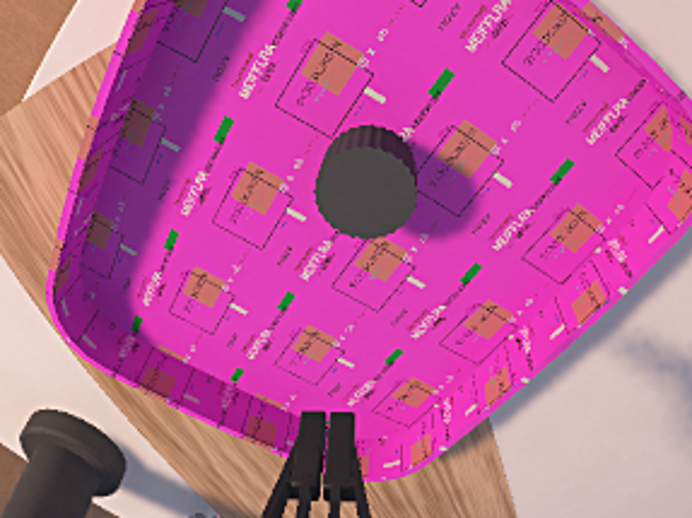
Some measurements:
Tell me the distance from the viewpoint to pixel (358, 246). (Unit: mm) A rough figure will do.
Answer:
about 240 millimetres
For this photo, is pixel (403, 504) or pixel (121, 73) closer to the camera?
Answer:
pixel (121, 73)
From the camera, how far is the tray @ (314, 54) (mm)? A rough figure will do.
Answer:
about 194 millimetres
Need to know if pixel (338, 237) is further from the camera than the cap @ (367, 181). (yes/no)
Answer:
yes
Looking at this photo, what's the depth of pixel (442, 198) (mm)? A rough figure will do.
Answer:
about 223 millimetres
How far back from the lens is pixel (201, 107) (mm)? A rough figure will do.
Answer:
about 209 millimetres
